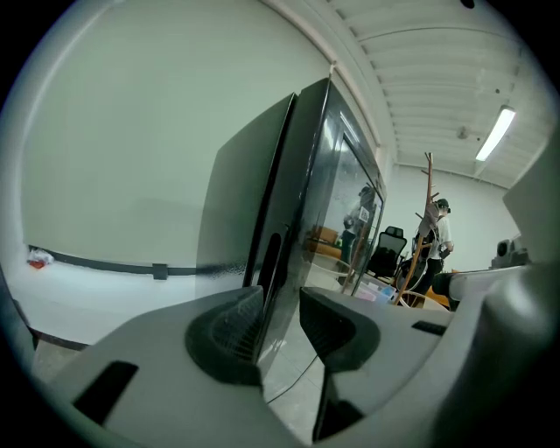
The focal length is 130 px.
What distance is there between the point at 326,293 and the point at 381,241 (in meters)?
2.712

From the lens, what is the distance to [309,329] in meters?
0.081

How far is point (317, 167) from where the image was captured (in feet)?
0.347

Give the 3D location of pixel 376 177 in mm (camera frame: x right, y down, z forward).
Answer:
(162, -77, 192)

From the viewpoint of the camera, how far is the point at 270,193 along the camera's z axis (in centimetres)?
12.3

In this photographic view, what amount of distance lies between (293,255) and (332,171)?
0.282 feet

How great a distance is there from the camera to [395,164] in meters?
2.491

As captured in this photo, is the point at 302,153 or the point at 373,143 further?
the point at 373,143

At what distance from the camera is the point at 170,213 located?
516 millimetres

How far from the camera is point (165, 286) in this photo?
529mm

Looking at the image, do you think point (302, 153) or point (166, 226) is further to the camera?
point (166, 226)

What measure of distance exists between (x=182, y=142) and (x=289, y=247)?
2.278 feet

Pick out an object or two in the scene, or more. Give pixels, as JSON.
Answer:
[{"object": "fridge", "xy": [254, 183]}]

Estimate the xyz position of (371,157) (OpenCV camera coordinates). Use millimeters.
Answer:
(129, -93, 159)

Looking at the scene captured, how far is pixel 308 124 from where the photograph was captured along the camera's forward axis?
0.104m

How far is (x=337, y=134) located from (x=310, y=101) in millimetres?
44

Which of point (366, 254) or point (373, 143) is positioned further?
point (373, 143)

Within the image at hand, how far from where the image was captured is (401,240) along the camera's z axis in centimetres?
180.5
